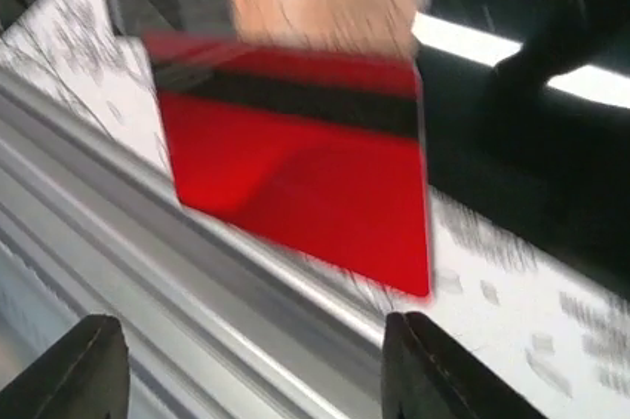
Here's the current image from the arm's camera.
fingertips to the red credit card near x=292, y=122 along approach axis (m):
0.060
